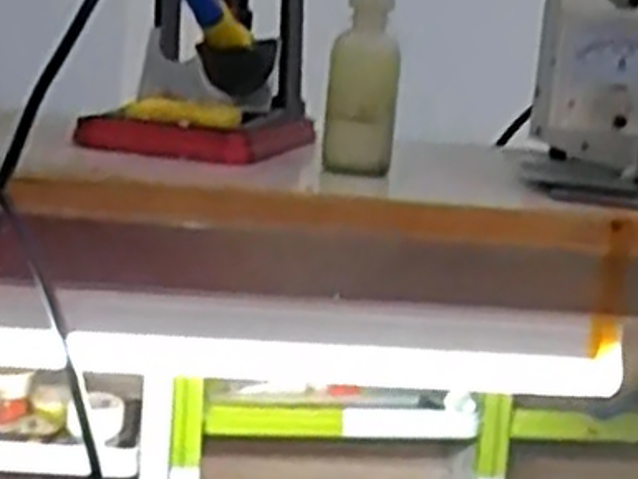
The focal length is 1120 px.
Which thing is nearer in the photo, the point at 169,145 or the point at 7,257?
the point at 7,257

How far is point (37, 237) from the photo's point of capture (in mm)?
478

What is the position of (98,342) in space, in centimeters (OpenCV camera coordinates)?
(-9.6, 4.5, 49.7)

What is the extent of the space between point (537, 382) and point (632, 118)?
133mm

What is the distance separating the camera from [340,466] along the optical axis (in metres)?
0.839

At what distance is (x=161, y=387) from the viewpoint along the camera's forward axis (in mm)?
683

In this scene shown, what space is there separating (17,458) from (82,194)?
29.0 centimetres

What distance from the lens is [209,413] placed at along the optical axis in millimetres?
717

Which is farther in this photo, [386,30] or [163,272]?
[386,30]

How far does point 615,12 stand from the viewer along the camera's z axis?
1.688 ft

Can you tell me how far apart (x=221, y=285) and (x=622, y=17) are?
223 mm

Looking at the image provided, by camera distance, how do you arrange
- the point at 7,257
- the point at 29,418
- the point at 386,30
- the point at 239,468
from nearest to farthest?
the point at 7,257 → the point at 386,30 → the point at 29,418 → the point at 239,468

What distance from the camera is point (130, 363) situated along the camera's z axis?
0.515 m

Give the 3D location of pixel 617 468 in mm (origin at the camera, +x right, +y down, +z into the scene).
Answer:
(228, 175, 850)

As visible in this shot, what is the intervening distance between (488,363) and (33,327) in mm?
204

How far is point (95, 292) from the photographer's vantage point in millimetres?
495

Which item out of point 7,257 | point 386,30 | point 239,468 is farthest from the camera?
point 239,468

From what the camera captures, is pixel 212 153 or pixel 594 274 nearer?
pixel 594 274

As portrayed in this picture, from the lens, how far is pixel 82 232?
482mm

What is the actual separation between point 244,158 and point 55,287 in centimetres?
12.7

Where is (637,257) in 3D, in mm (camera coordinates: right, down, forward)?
(147, 8, 511)

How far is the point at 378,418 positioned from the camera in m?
0.727

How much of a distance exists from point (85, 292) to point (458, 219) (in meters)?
0.166
